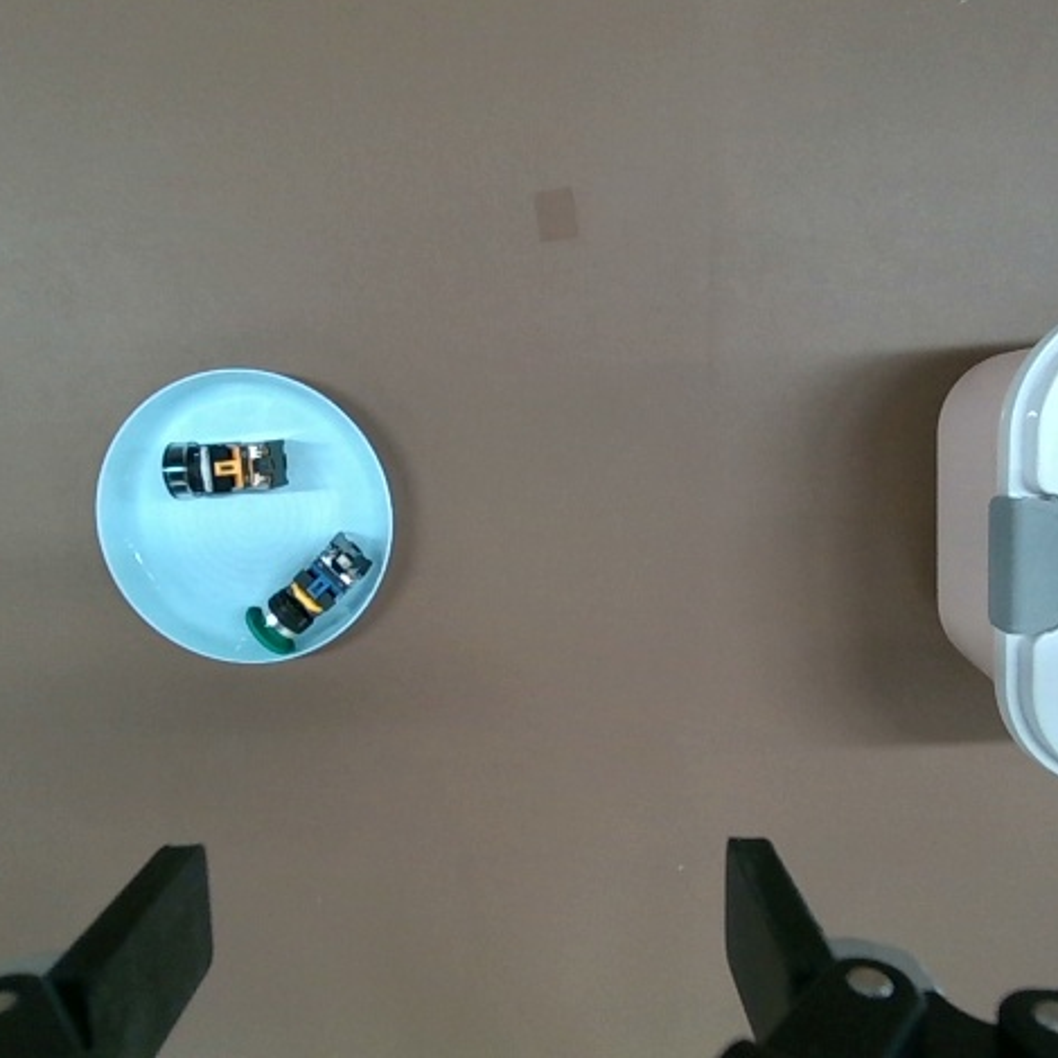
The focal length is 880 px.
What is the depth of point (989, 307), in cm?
53.0
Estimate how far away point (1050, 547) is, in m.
0.393
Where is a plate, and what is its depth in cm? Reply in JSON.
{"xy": [192, 560], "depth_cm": 56.4}
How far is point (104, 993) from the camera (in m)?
0.115
